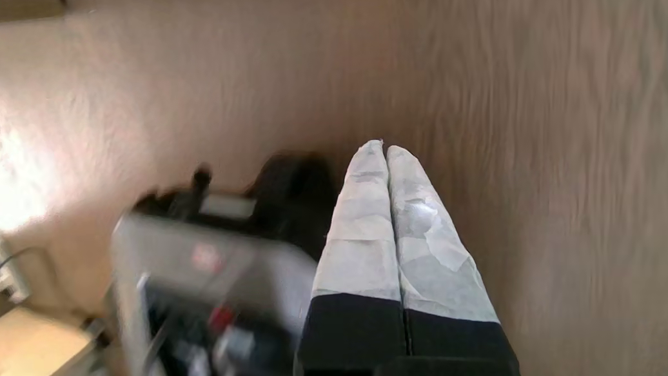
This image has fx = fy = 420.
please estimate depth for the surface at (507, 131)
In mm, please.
525 millimeters from the camera.
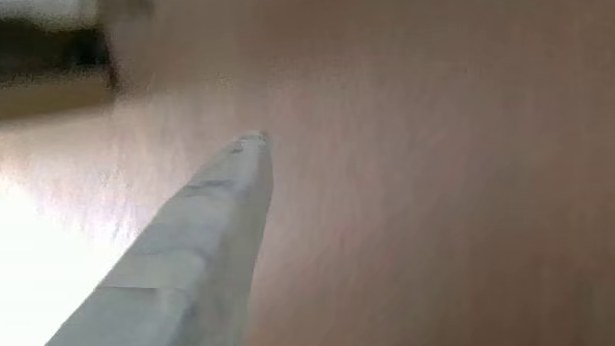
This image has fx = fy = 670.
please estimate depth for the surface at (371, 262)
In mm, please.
574 millimeters from the camera.
